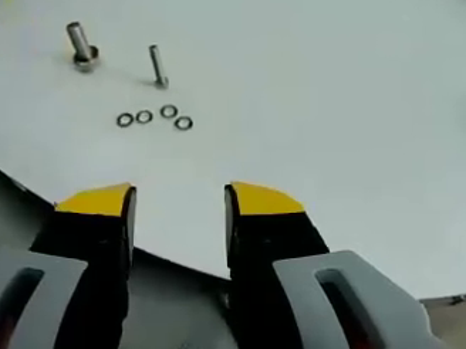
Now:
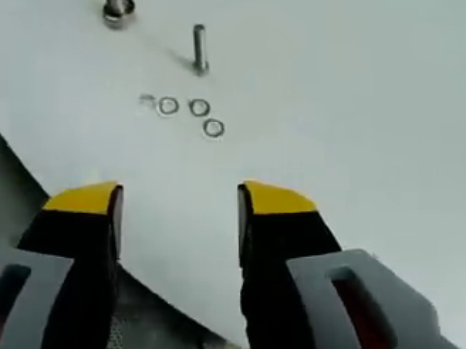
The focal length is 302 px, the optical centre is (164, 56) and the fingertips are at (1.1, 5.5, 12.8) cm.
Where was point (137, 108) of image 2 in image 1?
[116, 126]
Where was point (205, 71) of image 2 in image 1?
[166, 84]
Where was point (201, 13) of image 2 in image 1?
[153, 37]
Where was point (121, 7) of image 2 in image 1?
[87, 53]
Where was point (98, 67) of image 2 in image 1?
[78, 103]
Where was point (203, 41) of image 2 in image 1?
[160, 60]
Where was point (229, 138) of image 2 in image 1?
[198, 127]
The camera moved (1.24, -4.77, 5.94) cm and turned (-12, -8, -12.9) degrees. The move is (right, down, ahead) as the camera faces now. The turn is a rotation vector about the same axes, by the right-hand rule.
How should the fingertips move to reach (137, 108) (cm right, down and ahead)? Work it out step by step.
Same point in image 1: (116, 126)
Lens distortion: small
Corrected for the turn = (116, 126) rotated by (12, 8, 12.9) degrees = (152, 54)
Shift in y = 54 - 108 = -54 px
Pixels from centre = 54 - 56 = -2 px
Depth = (focal length * move down - pixels from centre * move ahead) / shift = (302 * (-4.77) - (-2) * 5.94) / (-54) = (-1440.54 - (-11.88)) / (-54) = -1428.66 / (-54) = 26.5 cm
Right of the camera = (x - centre x) * depth / focal length = (137 - 164) * 26.5 / 302 = -2.4 cm
Down from the camera = (y - centre y) * depth / focal length = (108 - 56) * 26.5 / 302 = 4.6 cm
Offset = (right, down, depth) - fingertips = (-2.4, 4.6, 26.5) - (1.1, 5.5, 12.8) = (-3.5, -0.9, 13.7) cm
Would closing now pinch that exact spot? no
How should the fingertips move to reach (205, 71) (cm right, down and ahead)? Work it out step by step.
Same point in image 1: (166, 84)
Lens distortion: small
Corrected for the turn = (166, 84) rotated by (12, 8, 12.9) degrees = (209, 25)
Shift in y = 25 - 71 = -46 px
Pixels from centre = 25 - 56 = -31 px
Depth = (focal length * move down - pixels from centre * move ahead) / shift = (302 * (-4.77) - (-31) * 5.94) / (-46) = (-1440.54 - (-184.14)) / (-46) = -1256.4 / (-46) = 27.3 cm
Right of the camera = (x - centre x) * depth / focal length = (205 - 164) * 27.3 / 302 = 3.7 cm
Down from the camera = (y - centre y) * depth / focal length = (71 - 56) * 27.3 / 302 = 1.4 cm
Offset = (right, down, depth) - fingertips = (3.7, 1.4, 27.3) - (1.1, 5.5, 12.8) = (2.6, -4.1, 14.5) cm
Would closing now pinch that exact spot? no
